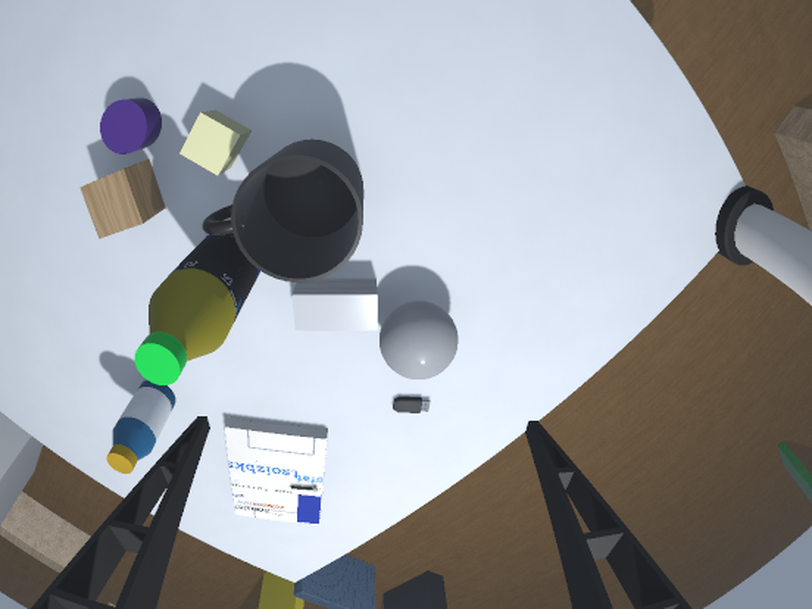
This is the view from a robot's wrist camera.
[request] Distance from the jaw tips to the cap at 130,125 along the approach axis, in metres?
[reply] Around 0.243 m.
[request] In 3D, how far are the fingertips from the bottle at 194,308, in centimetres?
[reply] Around 17.1 cm.
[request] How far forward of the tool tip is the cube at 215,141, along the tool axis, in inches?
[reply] Around 9.3 in.
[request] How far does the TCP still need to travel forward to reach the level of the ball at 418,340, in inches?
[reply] Around 8.1 in.
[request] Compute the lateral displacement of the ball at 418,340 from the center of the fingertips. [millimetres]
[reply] Right by 40 mm.
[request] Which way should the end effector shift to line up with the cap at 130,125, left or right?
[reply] Left.
